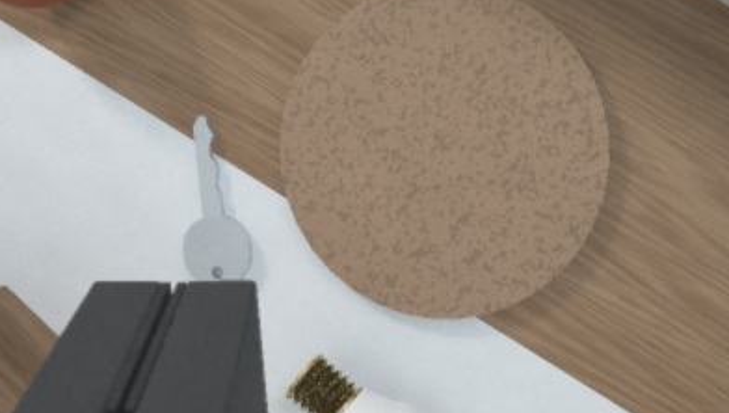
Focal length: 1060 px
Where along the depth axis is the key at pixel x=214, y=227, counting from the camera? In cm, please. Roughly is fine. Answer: 33 cm
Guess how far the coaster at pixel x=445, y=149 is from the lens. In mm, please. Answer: 310 mm
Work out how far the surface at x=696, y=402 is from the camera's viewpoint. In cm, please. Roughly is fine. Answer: 30 cm
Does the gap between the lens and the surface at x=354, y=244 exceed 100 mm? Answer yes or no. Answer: yes
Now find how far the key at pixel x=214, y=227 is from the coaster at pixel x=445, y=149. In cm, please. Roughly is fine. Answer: 8 cm
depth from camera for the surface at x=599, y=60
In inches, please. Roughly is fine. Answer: 12 in
